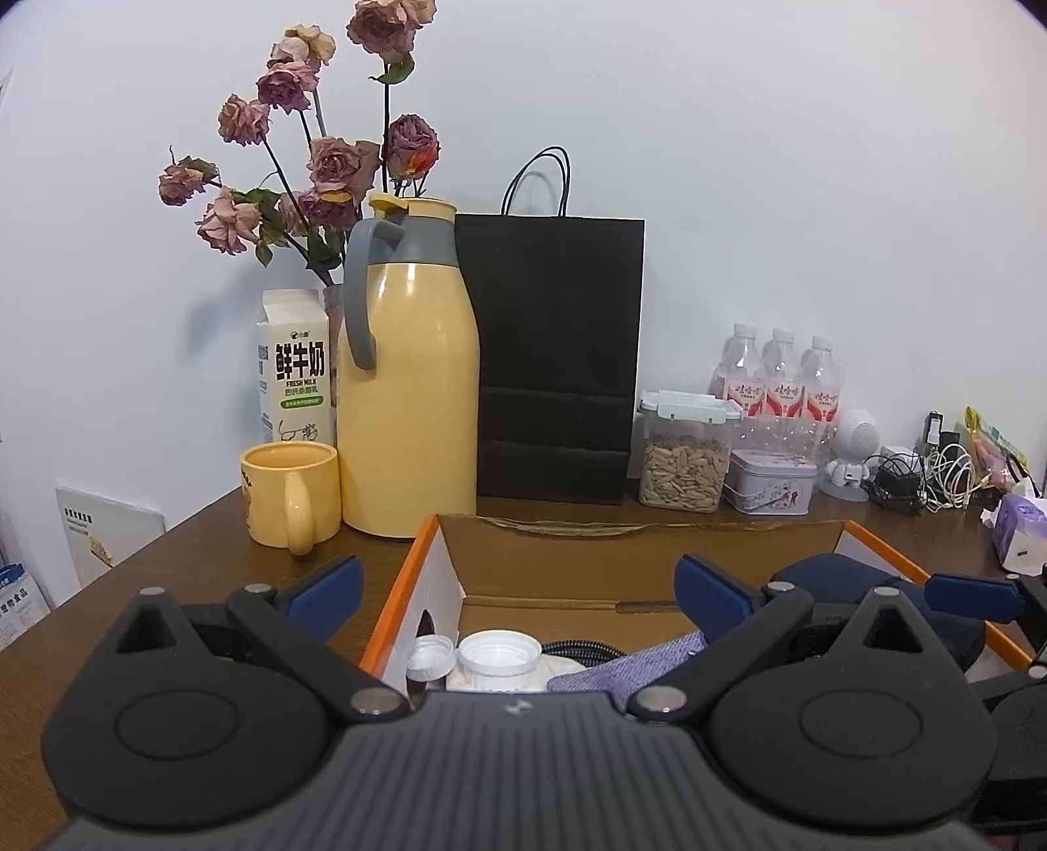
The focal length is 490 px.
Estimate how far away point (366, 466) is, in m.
0.430
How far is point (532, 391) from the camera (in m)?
0.555
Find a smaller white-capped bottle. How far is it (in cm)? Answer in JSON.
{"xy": [429, 658], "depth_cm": 22.5}
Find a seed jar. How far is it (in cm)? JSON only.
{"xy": [684, 459], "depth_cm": 53.5}
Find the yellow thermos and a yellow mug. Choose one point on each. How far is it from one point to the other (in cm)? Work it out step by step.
Yellow thermos: pixel (409, 393), depth ≈ 41.9 cm
Yellow mug: pixel (292, 491), depth ≈ 36.2 cm
Difference across the image ≈ 11.9 cm
Depth difference = 41.9 - 36.2 = 5.7 cm
Straight-line distance = sqrt(difference across the image^2 + depth difference^2) = sqrt(11.9^2 + 5.7^2) = 13.2 cm
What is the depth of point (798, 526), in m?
0.332
